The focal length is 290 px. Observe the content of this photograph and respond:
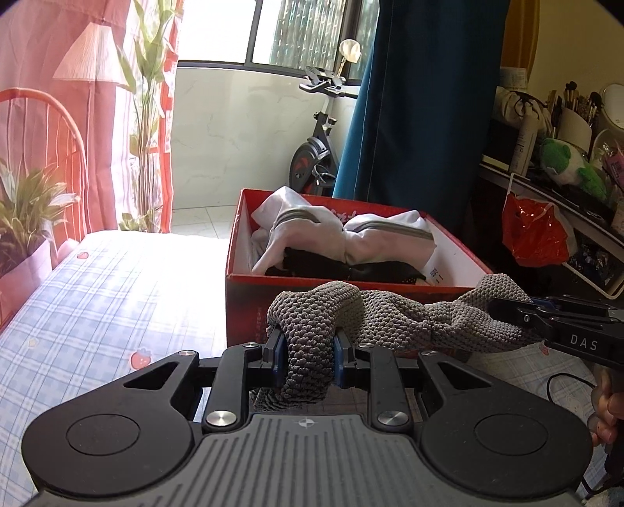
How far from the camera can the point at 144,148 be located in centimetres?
69.3

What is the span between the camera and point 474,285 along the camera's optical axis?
1.089 feet

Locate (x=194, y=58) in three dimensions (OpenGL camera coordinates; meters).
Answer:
(-0.778, 1.406, -1.529)

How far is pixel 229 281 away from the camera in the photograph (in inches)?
8.71

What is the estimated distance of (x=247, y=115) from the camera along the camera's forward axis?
1.828m

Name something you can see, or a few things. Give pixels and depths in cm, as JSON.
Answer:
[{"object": "grey knitted cloth", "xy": [393, 316], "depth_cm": 16.6}, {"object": "red strawberry box", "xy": [247, 309], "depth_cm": 23.6}]

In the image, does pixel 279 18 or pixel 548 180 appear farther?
pixel 279 18

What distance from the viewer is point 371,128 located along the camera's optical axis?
1.647 ft

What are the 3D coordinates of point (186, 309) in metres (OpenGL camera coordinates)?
(-0.161, -0.061, -0.362)

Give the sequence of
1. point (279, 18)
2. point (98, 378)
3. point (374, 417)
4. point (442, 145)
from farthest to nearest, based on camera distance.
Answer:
point (279, 18)
point (442, 145)
point (98, 378)
point (374, 417)

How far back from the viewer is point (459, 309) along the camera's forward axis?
0.193 metres

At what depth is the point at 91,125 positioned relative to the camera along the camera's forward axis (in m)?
0.410

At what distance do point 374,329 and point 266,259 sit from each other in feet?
0.685

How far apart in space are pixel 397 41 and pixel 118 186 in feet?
2.295

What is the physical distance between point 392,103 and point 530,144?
0.355m

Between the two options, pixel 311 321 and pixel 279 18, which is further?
pixel 279 18

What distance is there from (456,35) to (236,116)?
1723 millimetres

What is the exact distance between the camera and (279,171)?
2.136 meters
